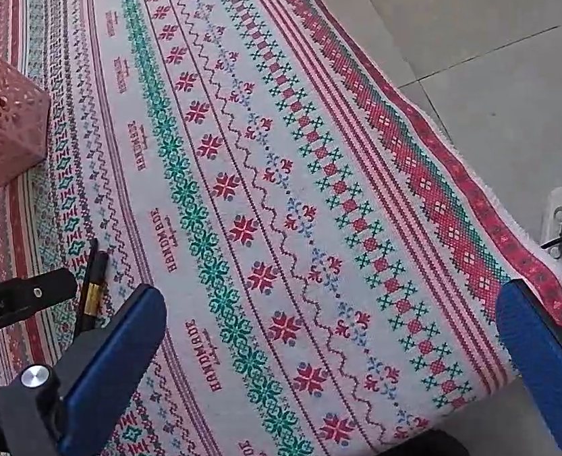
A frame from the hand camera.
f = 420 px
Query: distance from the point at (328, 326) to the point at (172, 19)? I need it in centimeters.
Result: ~25.0 centimetres
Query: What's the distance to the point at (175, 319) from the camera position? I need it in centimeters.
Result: Roughly 22.5 centimetres from the viewpoint.
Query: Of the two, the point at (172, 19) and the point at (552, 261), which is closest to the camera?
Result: That's the point at (552, 261).
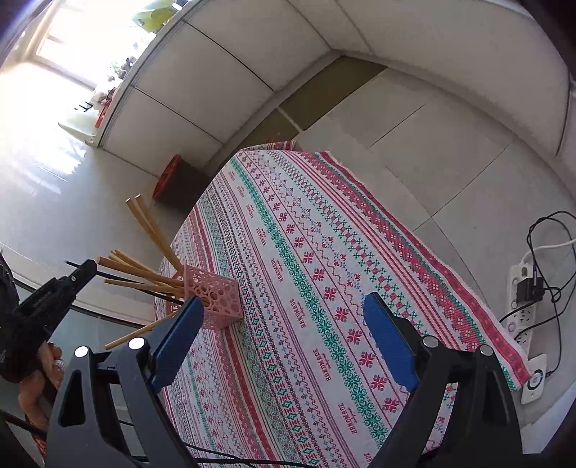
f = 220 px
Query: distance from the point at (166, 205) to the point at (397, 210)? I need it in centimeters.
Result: ~109.6 centimetres
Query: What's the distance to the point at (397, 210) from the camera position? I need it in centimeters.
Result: Roughly 48.0 centimetres from the viewpoint.
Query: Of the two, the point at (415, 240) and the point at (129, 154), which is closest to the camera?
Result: That's the point at (415, 240).
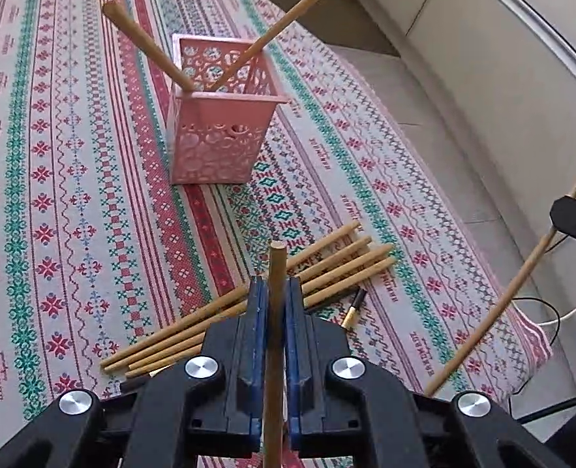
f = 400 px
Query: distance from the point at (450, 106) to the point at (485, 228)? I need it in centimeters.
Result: ~34.6 centimetres
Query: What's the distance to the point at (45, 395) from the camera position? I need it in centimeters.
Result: Roughly 20.7 centimetres from the viewpoint.
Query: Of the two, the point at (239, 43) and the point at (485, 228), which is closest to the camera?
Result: That's the point at (239, 43).
